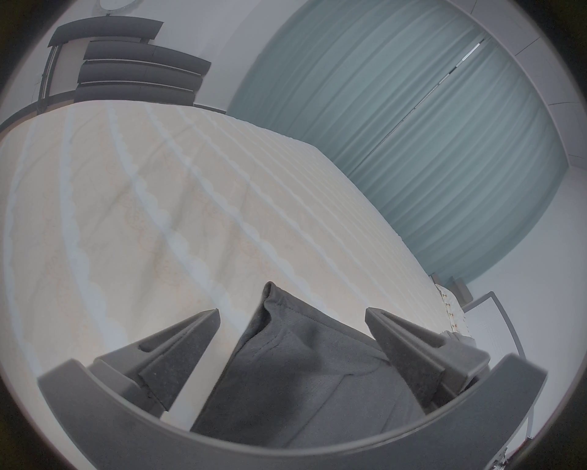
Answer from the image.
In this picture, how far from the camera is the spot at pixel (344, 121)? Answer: Looks like 1146 millimeters.
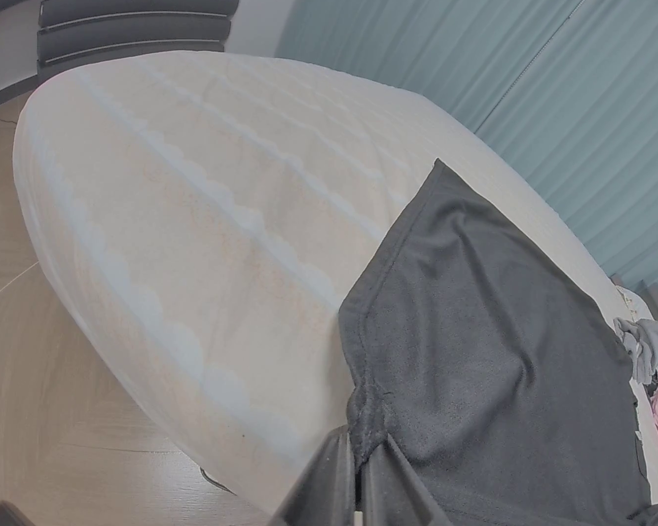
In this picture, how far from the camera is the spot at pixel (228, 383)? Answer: Looks like 102 millimeters.
